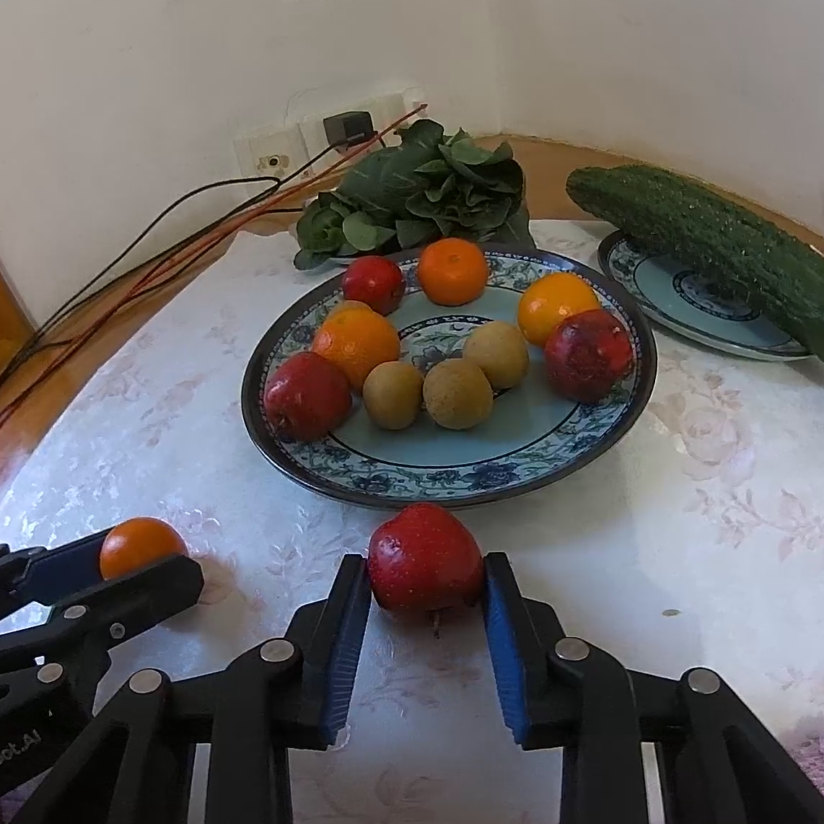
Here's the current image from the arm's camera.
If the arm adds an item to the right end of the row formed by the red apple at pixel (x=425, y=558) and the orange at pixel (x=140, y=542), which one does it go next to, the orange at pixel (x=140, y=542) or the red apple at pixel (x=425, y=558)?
The red apple
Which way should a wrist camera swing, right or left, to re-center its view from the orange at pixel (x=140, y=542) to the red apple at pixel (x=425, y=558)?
Right
